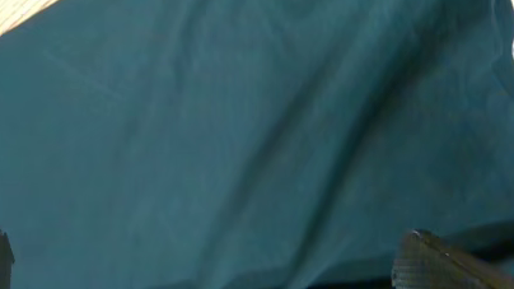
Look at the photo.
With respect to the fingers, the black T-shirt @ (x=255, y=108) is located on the right.
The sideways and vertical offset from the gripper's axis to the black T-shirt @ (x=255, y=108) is 3.1 cm right and 3.8 cm down.
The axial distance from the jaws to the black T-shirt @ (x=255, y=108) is 15.4 cm.
